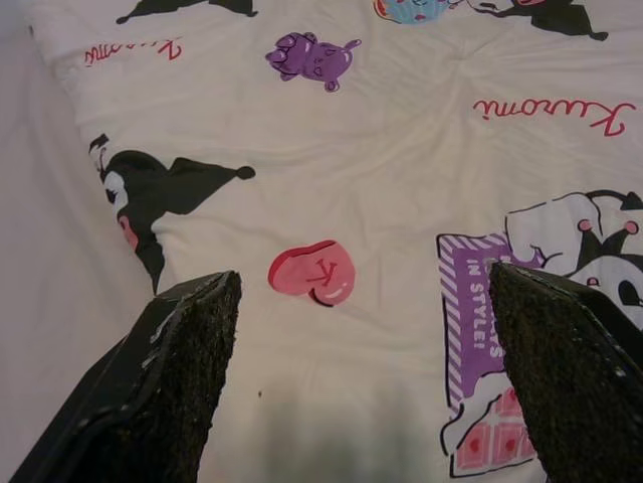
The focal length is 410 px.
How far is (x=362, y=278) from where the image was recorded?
0.323 meters

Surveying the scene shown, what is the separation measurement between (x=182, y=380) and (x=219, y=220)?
1.020ft

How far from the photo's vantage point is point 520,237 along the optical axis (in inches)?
12.85

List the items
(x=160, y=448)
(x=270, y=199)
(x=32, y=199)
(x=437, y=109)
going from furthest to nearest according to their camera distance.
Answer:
(x=32, y=199) > (x=437, y=109) > (x=270, y=199) > (x=160, y=448)

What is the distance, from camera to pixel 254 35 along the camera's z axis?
0.511 metres

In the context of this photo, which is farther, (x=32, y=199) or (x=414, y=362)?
(x=32, y=199)

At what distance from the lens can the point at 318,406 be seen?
0.281m

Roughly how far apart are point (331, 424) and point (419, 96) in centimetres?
33.2

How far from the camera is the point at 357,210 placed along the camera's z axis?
0.359m

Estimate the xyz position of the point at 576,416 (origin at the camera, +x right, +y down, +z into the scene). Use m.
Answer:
(0.043, 0.030, 0.070)

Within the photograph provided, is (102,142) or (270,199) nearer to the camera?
(270,199)

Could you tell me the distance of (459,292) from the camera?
0.308m

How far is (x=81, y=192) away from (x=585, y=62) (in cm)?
56.8

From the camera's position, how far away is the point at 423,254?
1.075 ft

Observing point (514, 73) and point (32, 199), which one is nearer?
point (514, 73)

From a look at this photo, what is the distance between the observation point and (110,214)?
449 millimetres

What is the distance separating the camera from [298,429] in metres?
0.276

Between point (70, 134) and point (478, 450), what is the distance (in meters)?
0.573

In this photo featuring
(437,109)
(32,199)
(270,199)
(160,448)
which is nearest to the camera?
(160,448)

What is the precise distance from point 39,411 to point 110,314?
0.097 meters

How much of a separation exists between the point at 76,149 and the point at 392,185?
0.402 m

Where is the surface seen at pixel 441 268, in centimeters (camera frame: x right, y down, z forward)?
(9.0, 2.0, 32.0)

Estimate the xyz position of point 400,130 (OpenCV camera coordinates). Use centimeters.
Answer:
(7.4, -11.2, 40.9)
